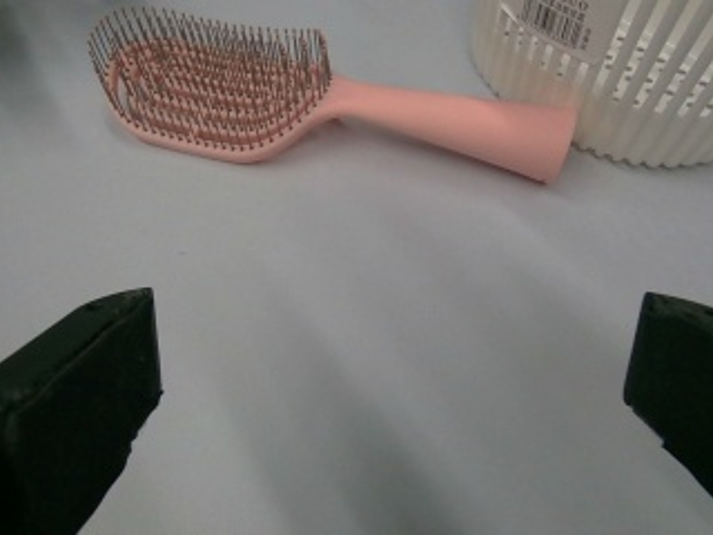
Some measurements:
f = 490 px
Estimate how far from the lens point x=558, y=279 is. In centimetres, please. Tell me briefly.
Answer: From where the picture was taken, point x=558, y=279 is about 18.4cm away.
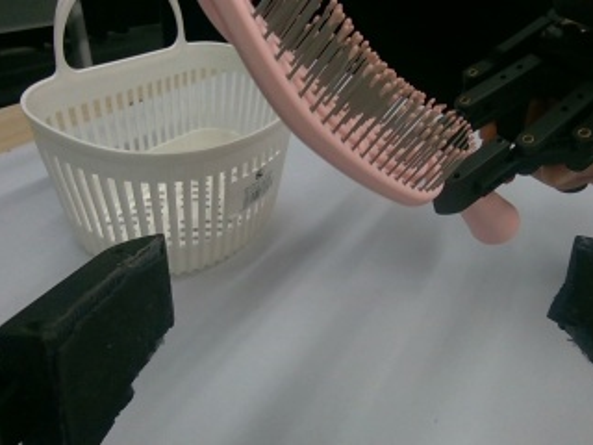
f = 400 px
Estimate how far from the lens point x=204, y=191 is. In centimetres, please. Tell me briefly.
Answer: From where the picture was taken, point x=204, y=191 is about 22.5cm away.
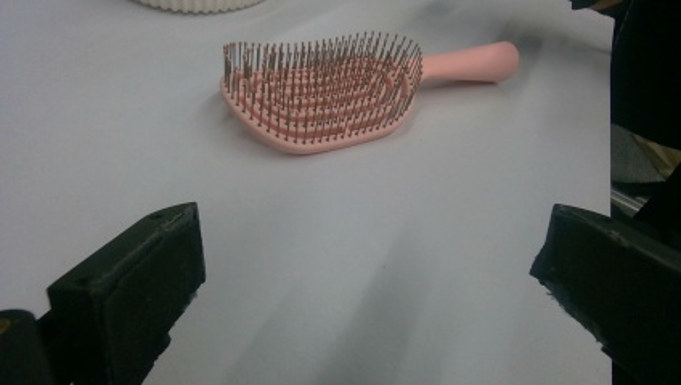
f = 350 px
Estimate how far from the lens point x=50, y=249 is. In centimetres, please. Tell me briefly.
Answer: From where the picture was taken, point x=50, y=249 is about 13.3cm away.
